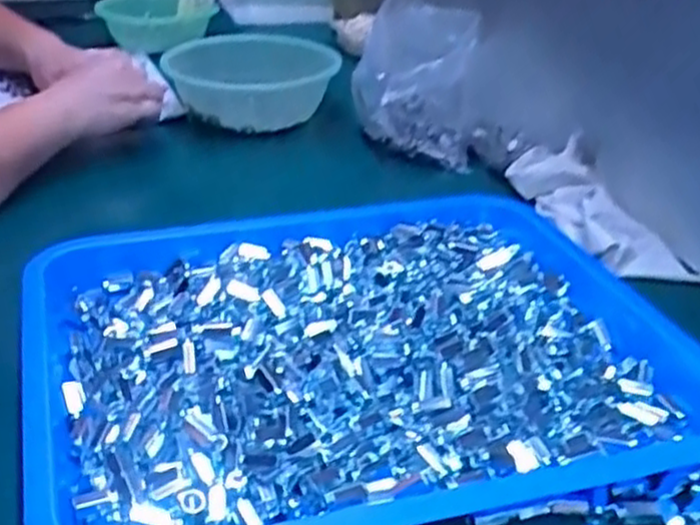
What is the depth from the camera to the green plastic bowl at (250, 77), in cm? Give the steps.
Edges: (159, 62), (340, 69)
True size parallel to the image plane: about 20.1 cm
Size in the image = sqrt((340 - 159)^2 + (69 - 62)^2) = 181 px
Focal length: about 770 px
Distance from the camera = focal length * true size / size in the image = 770 * 20.1 / 181 = 85.5 cm
